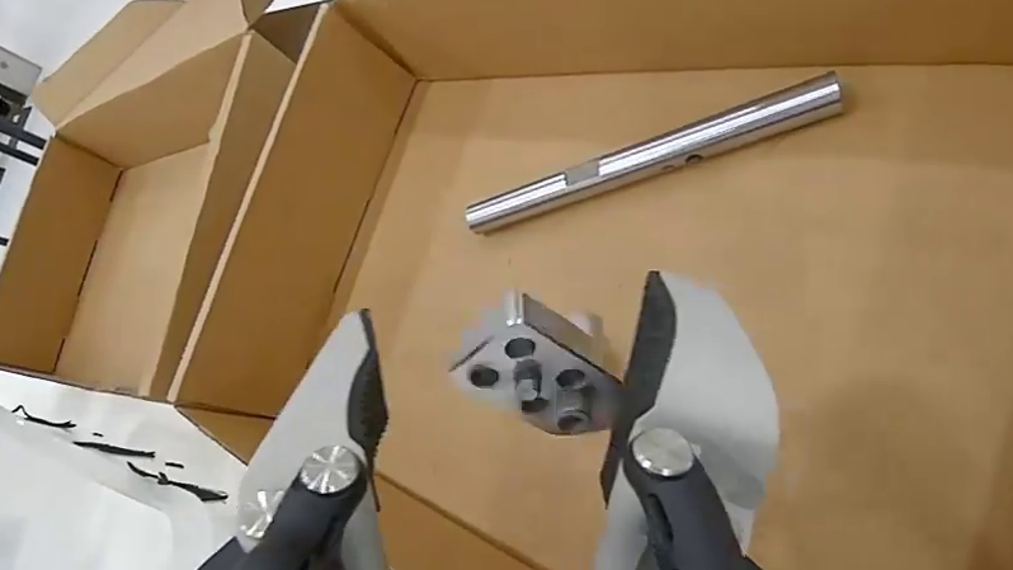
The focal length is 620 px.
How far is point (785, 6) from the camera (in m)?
0.200
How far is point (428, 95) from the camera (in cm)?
33.7
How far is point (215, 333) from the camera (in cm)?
28.8
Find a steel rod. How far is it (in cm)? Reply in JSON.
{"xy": [656, 154], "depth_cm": 23.5}
